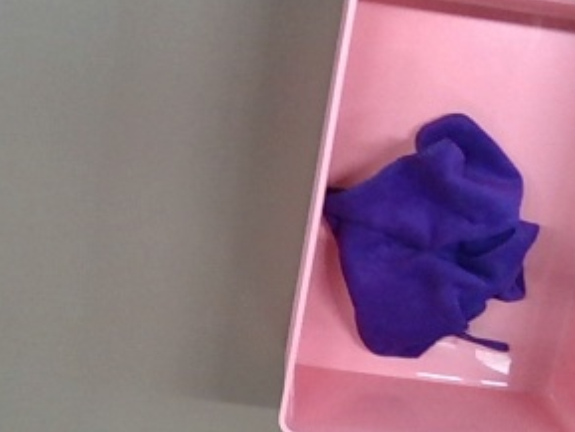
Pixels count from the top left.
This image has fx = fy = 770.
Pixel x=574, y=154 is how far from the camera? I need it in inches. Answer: 23.5 in.
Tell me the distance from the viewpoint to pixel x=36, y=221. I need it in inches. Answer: 23.2 in.
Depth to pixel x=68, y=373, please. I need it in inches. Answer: 24.6 in.
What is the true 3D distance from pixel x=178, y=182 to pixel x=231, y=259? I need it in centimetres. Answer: 7.5 cm.
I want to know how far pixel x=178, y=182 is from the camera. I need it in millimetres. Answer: 588 mm.
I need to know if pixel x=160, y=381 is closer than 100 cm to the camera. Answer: Yes.
